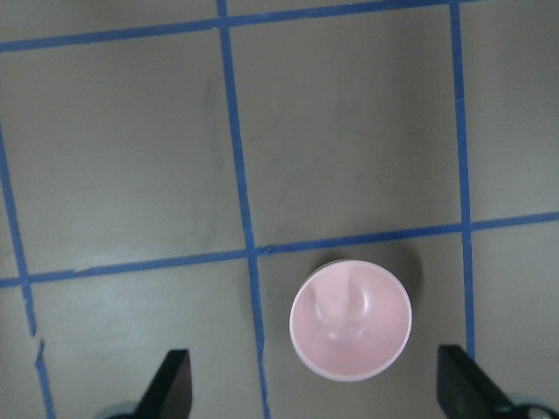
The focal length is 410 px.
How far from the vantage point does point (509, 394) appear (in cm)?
46.6

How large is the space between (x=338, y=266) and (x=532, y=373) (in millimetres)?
261

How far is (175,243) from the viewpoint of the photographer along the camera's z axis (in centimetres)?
43.1

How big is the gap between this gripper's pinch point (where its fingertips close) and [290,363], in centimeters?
31.5

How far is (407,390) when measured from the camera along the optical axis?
0.46 meters

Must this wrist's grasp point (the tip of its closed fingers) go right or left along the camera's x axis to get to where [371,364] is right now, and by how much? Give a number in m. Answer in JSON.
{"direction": "right", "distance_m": 0.081}

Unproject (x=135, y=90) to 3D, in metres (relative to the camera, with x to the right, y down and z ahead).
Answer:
(-0.147, -0.122, 0.410)

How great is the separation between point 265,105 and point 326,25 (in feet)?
0.33

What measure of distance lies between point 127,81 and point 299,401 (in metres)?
0.39

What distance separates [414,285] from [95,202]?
0.35 meters

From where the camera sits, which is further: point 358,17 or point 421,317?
point 421,317

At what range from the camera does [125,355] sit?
0.45 meters

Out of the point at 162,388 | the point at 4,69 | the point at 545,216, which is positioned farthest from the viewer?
the point at 545,216

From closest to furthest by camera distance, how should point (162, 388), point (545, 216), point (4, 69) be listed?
point (162, 388), point (4, 69), point (545, 216)

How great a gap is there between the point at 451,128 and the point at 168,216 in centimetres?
31.1

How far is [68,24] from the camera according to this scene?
0.40m

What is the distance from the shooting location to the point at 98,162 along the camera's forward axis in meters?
0.42

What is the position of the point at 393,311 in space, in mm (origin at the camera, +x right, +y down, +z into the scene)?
(116, 104, 419)

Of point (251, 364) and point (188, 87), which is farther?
point (251, 364)

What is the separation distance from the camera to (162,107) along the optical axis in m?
0.41

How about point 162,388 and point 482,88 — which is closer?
point 162,388

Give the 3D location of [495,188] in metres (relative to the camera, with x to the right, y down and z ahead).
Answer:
(0.231, -0.024, 0.436)

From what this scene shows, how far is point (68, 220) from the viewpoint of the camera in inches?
16.69

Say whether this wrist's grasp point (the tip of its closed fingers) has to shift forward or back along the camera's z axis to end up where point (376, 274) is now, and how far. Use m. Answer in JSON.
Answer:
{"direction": "forward", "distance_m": 0.258}

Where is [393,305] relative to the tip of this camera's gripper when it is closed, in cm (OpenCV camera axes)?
(10.4, 3.9, 25.7)

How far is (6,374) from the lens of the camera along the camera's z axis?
44.3cm

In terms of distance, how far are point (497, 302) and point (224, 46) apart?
0.40 meters
